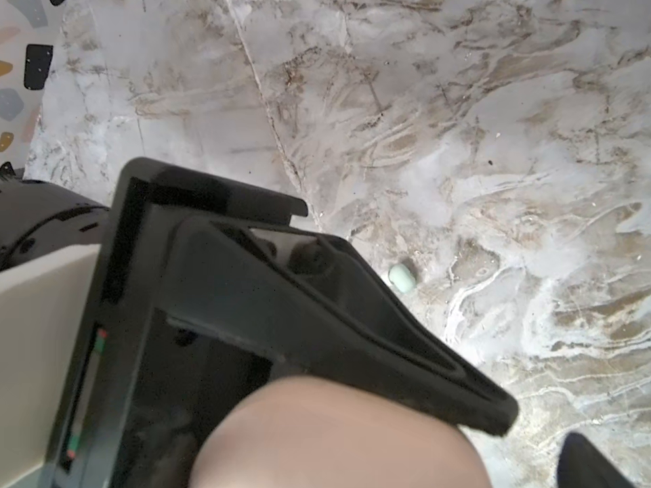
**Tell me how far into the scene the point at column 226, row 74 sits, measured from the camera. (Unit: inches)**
17in

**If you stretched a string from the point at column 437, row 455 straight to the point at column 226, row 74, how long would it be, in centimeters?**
40cm

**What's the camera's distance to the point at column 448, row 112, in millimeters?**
321mm

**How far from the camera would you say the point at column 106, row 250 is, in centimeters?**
12cm

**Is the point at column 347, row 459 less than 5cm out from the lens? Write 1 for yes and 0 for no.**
0

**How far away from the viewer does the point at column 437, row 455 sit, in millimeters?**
88mm

